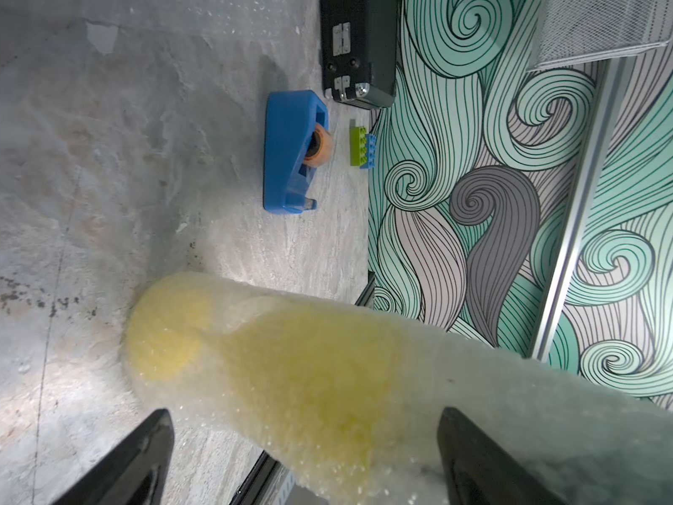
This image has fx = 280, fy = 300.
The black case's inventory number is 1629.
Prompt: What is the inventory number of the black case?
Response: The black case's inventory number is 1629.

Prompt: Camera distance of the spot at column 113, row 438? I need it in centimetres. Number only.
Response: 17.1

Prompt: What depth does the camera see the spot at column 25, row 460 at? I need it in centimetres. Number only.
Response: 12.9

Prompt: Judge whether the blue tape dispenser located at column 286, row 144 lies more than 20 cm away from the camera.
Response: yep

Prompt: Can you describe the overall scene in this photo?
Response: A pale, translucent wrapped object with yellow showing through it lies close to the camera, between two dark gripper fingers. Beyond it, a blue tape dispenser, small green and blue toy bricks and a black case sit on a mottled grey surface. Next to that surface is a swirling pattern in teal, grey and pale pink, with a metal bar and a mesh item in front of it.

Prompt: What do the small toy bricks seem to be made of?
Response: They seem to be made of plastic.

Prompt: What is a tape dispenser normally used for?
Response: Holding and cutting sticky tape

Prompt: Less than 30 cm from the camera: is that where the spot at column 101, row 126 is?
Response: yep

